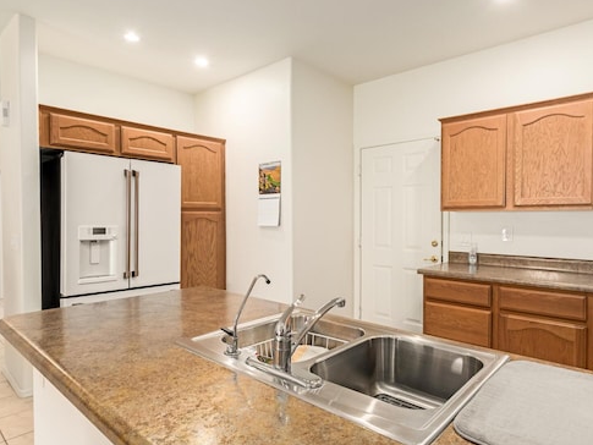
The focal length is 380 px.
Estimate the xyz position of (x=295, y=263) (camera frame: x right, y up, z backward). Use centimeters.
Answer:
(0, -38, -354)

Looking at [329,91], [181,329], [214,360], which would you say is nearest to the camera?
[214,360]

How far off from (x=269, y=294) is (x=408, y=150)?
1.99 meters

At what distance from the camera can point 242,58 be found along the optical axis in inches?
142

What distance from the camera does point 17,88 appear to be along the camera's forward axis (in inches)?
114

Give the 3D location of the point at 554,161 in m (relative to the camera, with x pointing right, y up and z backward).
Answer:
(1.87, 0.44, -2.61)

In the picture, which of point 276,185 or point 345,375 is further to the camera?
point 276,185

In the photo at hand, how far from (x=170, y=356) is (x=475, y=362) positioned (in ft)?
3.01

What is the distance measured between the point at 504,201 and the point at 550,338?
104cm

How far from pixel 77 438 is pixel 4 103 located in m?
2.83

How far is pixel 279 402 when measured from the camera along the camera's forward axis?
34.3 inches

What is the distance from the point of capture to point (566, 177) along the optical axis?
8.41 ft

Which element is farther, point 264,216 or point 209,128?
point 209,128

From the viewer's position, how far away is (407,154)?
375cm

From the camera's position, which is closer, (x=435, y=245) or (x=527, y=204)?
(x=527, y=204)

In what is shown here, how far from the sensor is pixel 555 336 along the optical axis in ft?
7.65

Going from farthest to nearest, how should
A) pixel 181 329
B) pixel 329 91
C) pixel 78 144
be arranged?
pixel 329 91 → pixel 78 144 → pixel 181 329

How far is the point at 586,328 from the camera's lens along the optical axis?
7.25 ft

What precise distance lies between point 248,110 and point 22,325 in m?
2.90

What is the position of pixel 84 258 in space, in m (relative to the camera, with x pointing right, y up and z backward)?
(-1.56, -0.26, -2.95)

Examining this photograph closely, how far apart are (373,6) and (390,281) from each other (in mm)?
2533

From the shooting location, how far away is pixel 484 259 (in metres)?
3.24

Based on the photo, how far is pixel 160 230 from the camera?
3.38m
